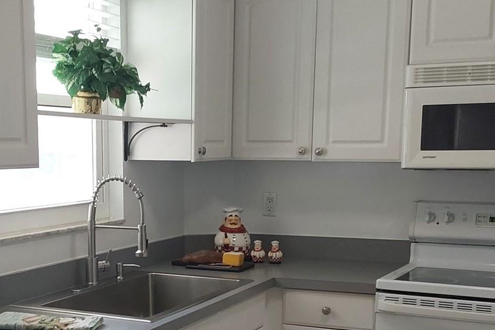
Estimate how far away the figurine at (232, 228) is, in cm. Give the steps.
Endpoints: (232, 207), (232, 251)
True span ≈ 20.5 cm
Span in the image = 251 − 207 = 44 px
Focal length ≈ 810 px
Distance from the camera = focal length × true span / span in the image = 810 × 20.5 / 44 = 377.4 cm
